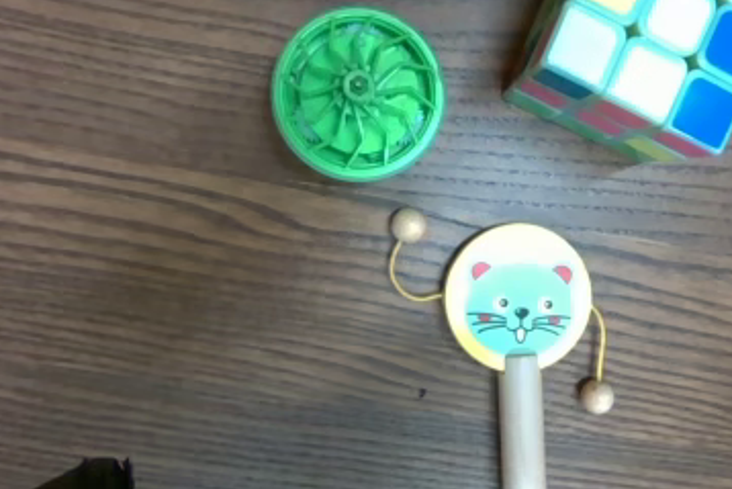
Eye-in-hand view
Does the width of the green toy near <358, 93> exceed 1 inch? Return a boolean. True
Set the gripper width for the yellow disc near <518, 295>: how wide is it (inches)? Around 2 inches
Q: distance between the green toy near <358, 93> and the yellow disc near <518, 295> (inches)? Around 3 inches
